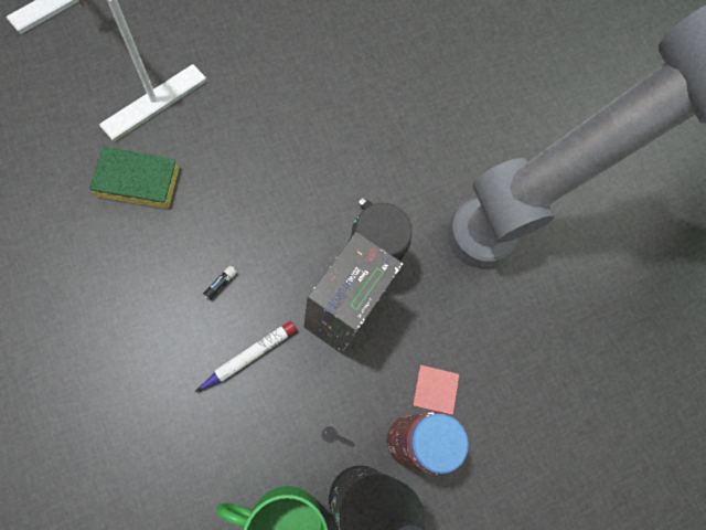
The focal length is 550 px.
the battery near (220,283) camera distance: 0.71 metres.
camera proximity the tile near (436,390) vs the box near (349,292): The box.
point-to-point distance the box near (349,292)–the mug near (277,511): 0.29 metres.
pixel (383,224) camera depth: 0.63 metres.
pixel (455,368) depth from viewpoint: 0.73 metres.
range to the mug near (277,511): 0.65 metres.
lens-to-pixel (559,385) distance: 0.74 metres.
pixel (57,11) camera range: 0.81 metres.
